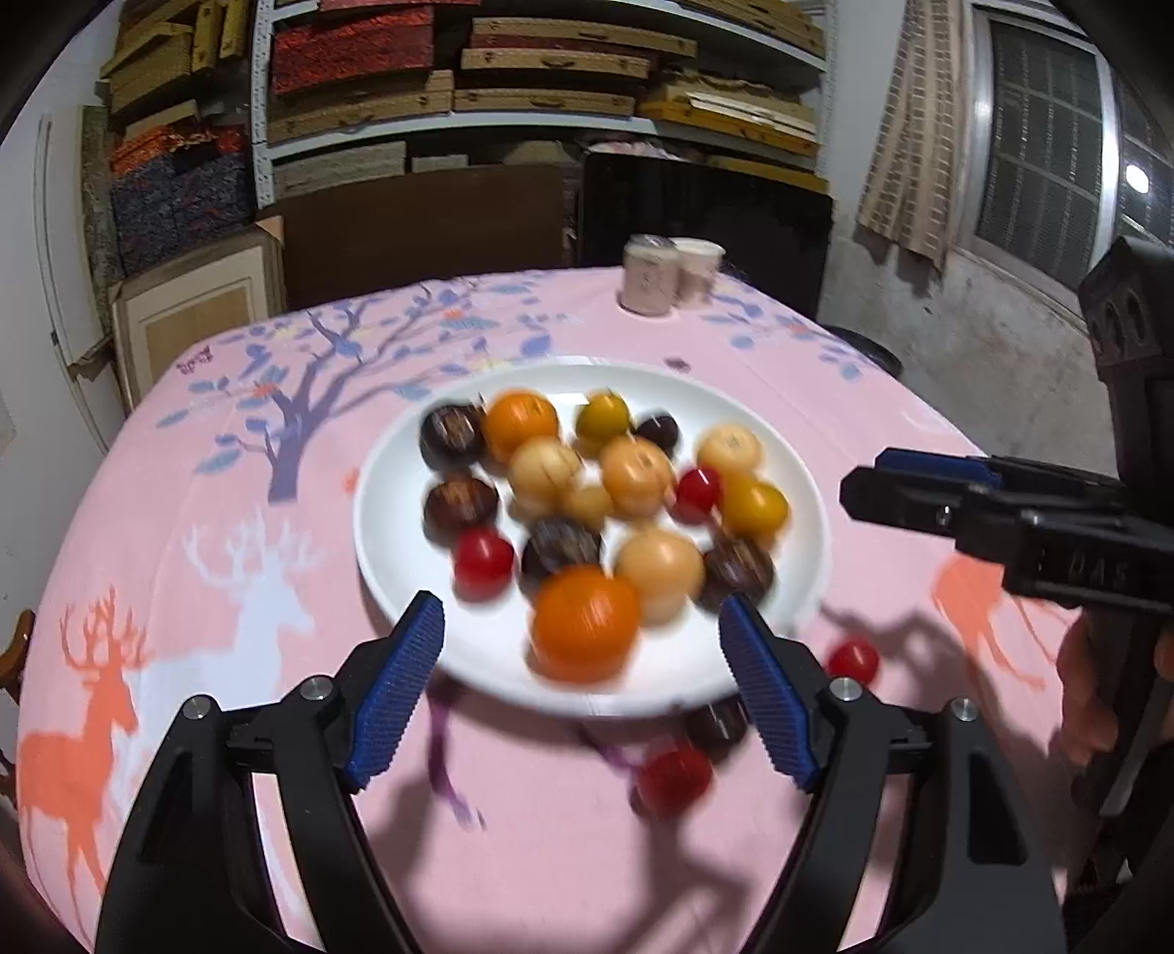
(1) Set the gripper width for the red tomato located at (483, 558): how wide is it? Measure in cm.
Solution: 2.7 cm
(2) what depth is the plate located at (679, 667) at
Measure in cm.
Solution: 18.5 cm
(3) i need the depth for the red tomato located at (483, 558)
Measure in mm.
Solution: 196 mm
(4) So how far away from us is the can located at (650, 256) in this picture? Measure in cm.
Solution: 46.8 cm
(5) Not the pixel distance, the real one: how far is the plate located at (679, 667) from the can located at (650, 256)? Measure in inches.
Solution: 17.5 in
